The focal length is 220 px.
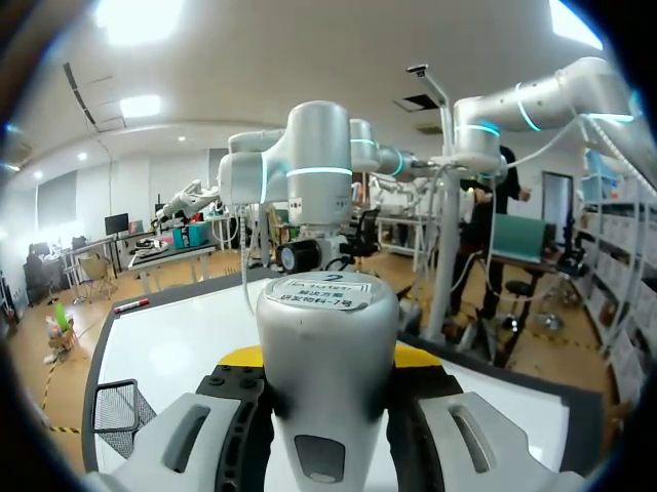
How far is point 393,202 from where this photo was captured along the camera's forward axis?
4.085 m

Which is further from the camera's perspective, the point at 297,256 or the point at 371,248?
the point at 371,248

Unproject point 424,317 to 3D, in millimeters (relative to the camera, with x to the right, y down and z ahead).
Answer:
(716, 503, 1569)

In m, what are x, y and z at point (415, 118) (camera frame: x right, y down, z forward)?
(1.484, -2.483, 3.214)

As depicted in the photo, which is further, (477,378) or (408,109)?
(408,109)

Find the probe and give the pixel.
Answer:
(325,360)

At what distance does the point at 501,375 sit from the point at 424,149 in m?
5.153

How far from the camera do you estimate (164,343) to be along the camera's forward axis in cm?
33.8

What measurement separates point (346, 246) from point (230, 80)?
2.931 m

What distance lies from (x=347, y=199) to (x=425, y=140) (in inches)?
200.42

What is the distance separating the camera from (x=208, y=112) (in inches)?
99.84

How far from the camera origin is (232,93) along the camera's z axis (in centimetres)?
217.0

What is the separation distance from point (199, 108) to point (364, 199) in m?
4.459

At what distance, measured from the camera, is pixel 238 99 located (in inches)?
94.38

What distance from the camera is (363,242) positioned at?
2.549m

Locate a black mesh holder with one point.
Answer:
(118,410)

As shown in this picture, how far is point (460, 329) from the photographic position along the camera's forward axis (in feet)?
3.672

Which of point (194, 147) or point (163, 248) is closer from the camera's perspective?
point (163, 248)

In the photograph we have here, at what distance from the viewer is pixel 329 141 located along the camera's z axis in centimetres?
26.7
